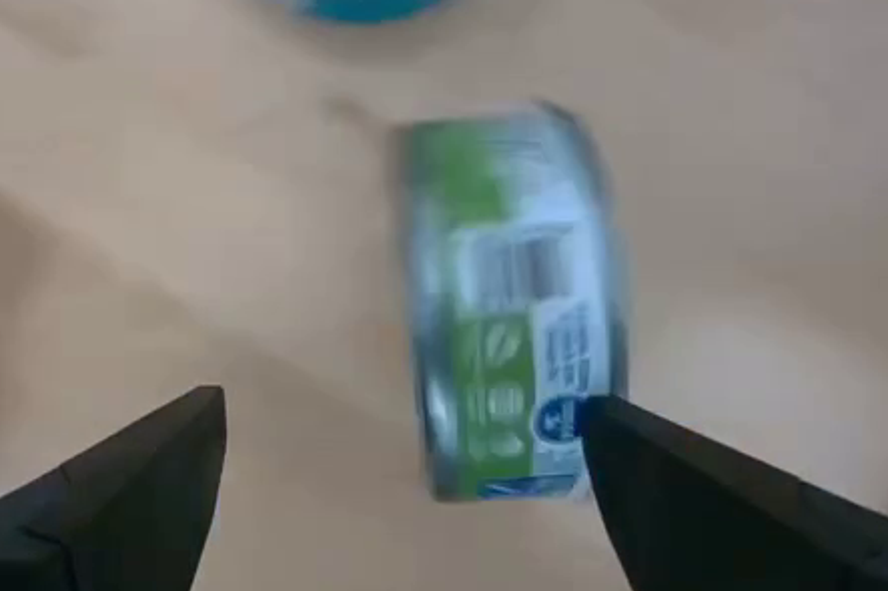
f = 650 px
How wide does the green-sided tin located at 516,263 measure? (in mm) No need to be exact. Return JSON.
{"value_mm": 36}
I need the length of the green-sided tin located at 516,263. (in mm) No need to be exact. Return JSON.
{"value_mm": 69}
